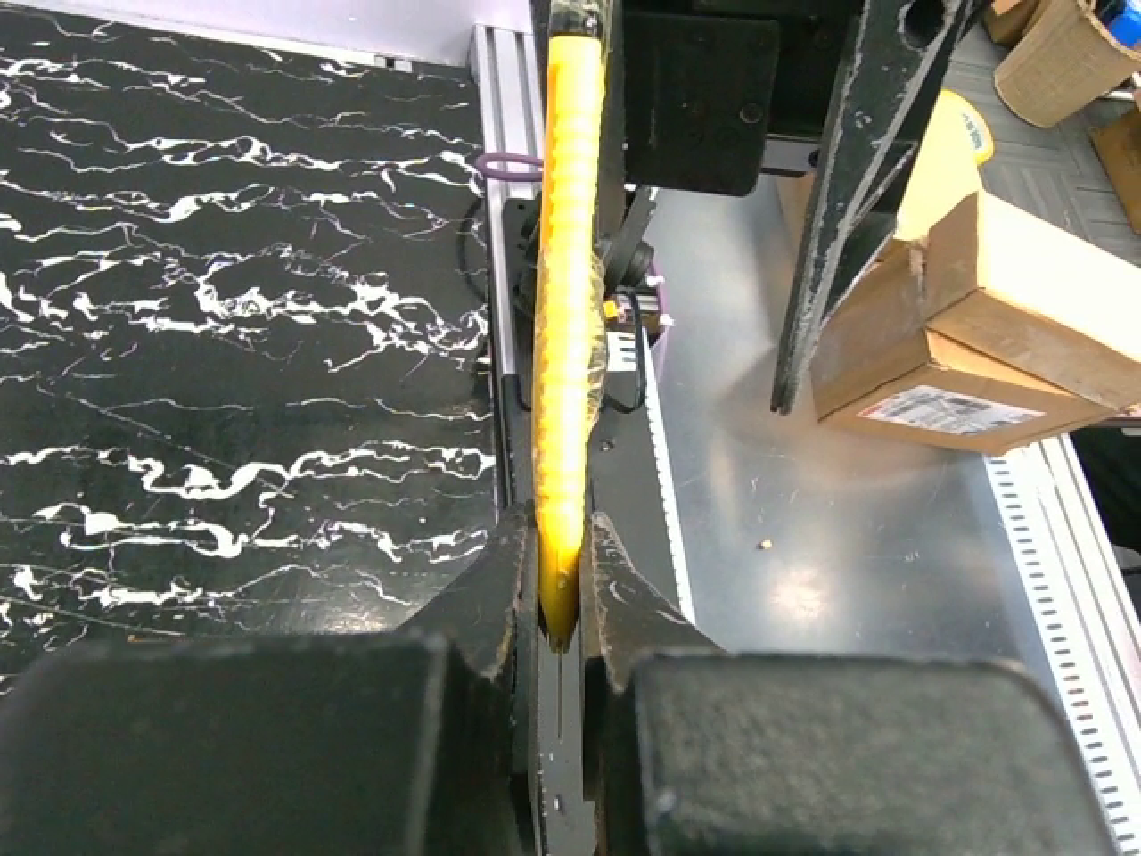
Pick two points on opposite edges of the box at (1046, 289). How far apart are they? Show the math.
True size ≈ 10.2 cm
Edge pixels: (1013, 365), (1071, 236)
Size in pixels = sqrt((1071 - 1013)^2 + (365 - 236)^2) = 141 px
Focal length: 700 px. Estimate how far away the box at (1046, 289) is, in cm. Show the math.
Distance = focal length * true size / size in pixels = 700 * 10.2 / 141 = 50.6 cm
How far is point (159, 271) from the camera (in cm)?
50.4
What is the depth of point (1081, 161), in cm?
242.1
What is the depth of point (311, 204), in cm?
56.1
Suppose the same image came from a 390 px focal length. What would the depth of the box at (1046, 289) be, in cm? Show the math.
Distance = focal length * true size / size in pixels = 390 * 10.2 / 141 = 28.2 cm
